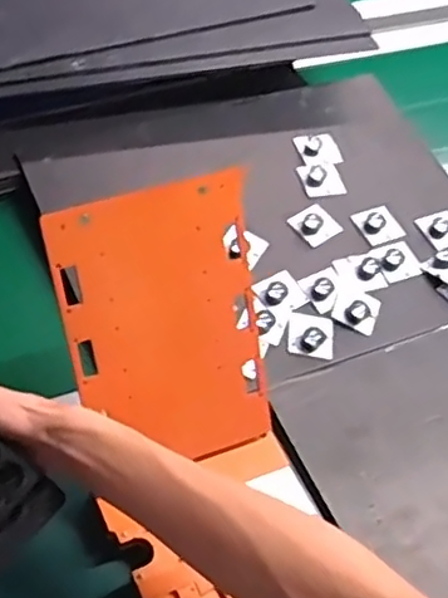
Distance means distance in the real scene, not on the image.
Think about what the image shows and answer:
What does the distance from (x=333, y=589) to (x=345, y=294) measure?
389 millimetres

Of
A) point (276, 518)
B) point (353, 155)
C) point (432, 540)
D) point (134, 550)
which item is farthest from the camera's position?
point (353, 155)

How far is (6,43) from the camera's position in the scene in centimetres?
83.2

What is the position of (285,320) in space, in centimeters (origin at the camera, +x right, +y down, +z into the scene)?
(5.9, 2.3, 76.2)

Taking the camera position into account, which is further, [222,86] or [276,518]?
[222,86]

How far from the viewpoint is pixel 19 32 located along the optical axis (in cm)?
84.8

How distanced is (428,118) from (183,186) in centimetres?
104.6

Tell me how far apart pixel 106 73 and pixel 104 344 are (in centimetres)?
42.1

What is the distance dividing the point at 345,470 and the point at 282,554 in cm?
23.8

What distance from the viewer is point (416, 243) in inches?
33.21

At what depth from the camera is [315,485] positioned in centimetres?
66.8

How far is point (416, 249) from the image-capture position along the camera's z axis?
2.755 feet

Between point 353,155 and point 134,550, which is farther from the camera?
point 353,155

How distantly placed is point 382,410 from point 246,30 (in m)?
0.504

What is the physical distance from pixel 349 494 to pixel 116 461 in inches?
10.16

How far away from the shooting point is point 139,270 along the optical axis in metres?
0.561

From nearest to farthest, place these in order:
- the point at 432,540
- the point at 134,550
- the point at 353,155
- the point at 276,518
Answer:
1. the point at 276,518
2. the point at 134,550
3. the point at 432,540
4. the point at 353,155

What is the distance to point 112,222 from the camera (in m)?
0.543

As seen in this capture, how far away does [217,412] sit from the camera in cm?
63.0

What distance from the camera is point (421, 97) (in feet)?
4.749

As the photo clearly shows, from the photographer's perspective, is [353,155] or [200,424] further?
[353,155]

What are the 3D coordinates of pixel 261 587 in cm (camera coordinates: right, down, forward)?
(2.2, 18.3, 46.6)

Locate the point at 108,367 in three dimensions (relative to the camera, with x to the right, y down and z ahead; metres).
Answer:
(-0.092, 0.054, 0.569)
